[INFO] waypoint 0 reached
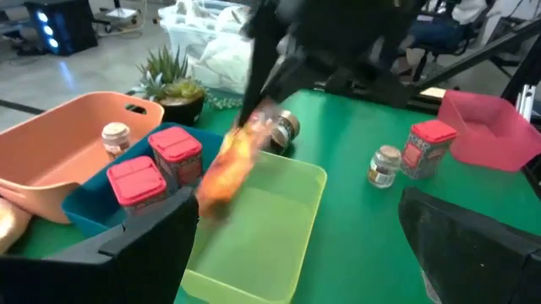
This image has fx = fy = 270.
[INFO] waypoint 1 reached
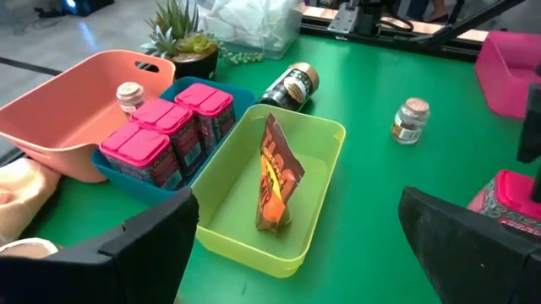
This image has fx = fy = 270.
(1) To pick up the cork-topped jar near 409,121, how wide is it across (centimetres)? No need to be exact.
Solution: 4cm
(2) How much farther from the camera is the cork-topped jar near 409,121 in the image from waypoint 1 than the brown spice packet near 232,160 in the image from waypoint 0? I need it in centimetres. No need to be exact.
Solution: 17cm
